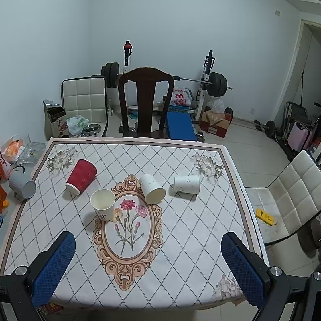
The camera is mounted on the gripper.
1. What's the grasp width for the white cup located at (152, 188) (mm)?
61 millimeters
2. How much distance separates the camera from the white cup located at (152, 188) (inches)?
21.1 inches
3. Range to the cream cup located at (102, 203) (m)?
0.501 meters
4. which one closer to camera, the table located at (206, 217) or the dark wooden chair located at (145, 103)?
the table
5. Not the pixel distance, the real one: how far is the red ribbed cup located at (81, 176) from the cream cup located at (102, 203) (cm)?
13.6 centimeters
